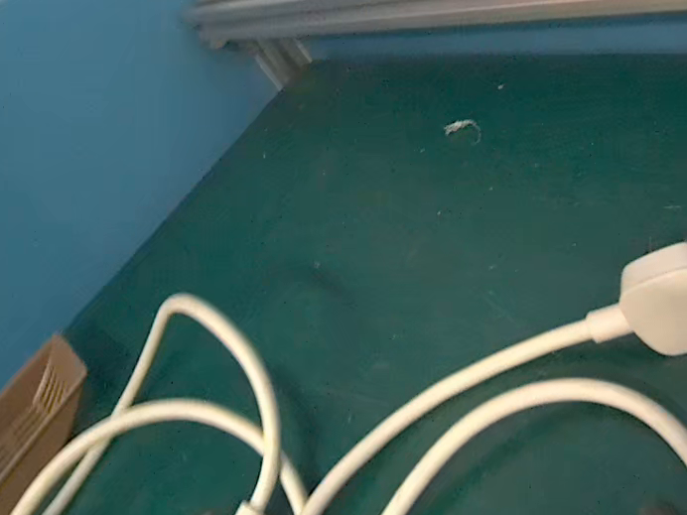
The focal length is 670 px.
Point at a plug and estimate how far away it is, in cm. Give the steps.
Location: (675, 307)
Edges: (644, 256), (676, 354)
Size in the image = √((676 − 644)² + (354 − 256)²) = 103 px
Physical size ≈ 3.6 cm
Distance = focal length × physical size ÷ size in the image = 670 × 3.6 ÷ 103 = 23.4 cm
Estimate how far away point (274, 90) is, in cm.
65.6
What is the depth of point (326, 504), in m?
0.272
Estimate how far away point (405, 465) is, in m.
0.272
